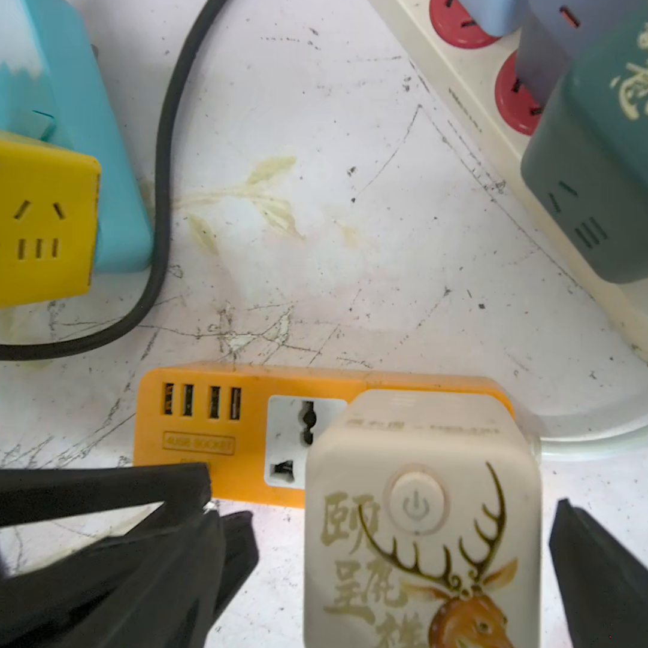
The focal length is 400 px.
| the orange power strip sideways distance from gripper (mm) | 78 to the left |
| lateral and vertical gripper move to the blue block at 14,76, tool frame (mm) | 172 to the left / 93 up |
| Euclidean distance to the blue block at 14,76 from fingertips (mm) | 244 |
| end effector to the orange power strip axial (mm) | 72 |
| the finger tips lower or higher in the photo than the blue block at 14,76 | lower |
